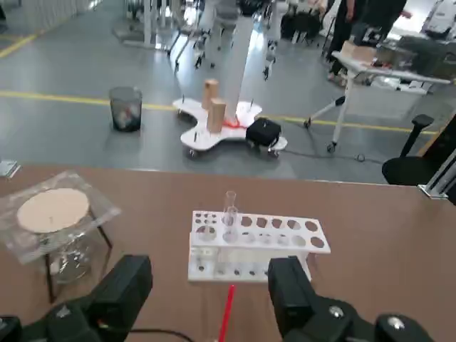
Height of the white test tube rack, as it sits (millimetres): 100
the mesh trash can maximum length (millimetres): 345
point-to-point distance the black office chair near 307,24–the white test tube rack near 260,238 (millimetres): 6732
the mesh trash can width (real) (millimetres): 218
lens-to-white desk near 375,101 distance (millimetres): 2372
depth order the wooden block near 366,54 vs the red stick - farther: wooden block
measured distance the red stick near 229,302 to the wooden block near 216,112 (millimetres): 1779
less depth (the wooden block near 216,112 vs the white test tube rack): white test tube rack
